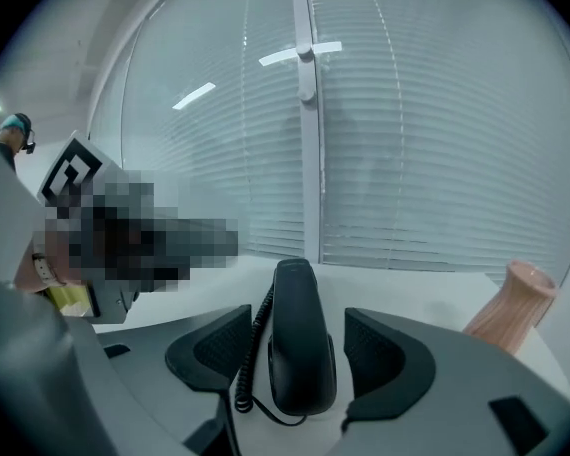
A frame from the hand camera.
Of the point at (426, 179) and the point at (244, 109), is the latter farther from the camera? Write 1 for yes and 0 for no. 1
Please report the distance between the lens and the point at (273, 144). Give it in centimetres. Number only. 31.0
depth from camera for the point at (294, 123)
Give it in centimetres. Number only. 27.8
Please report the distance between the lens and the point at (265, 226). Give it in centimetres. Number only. 38.9
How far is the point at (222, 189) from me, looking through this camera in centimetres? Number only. 40.2
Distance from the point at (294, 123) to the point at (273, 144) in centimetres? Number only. 6.4
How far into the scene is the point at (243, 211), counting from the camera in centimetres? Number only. 40.0
